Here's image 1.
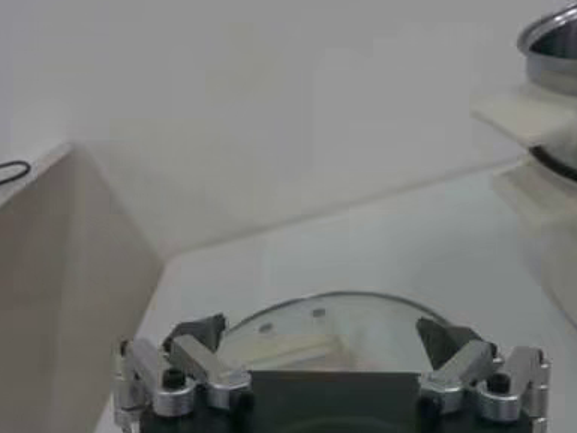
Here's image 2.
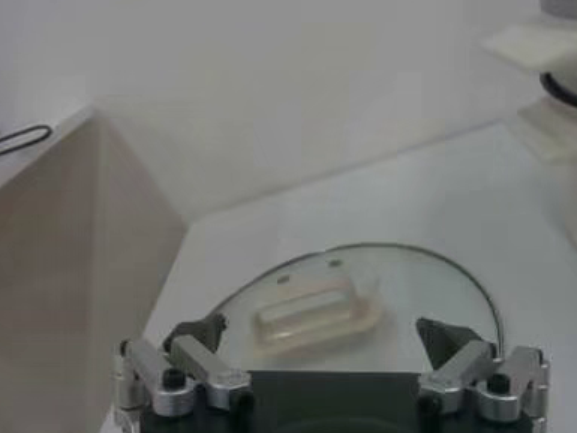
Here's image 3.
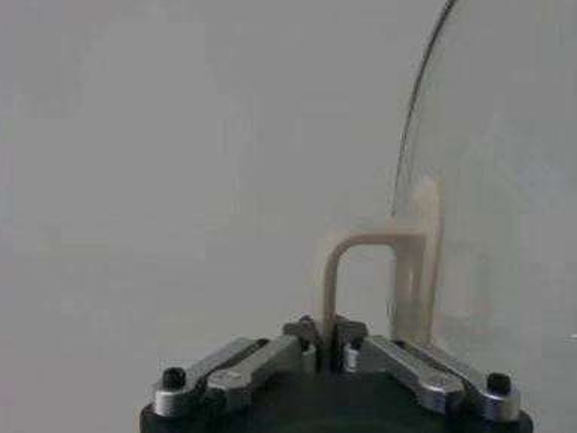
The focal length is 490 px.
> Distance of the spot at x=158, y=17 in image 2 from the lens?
600 millimetres
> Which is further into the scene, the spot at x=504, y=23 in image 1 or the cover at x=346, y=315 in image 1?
the spot at x=504, y=23 in image 1
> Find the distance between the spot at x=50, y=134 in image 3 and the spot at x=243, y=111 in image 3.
224 millimetres
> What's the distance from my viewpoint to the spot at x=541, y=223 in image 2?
438 millimetres
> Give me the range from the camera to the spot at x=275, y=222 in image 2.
625 millimetres
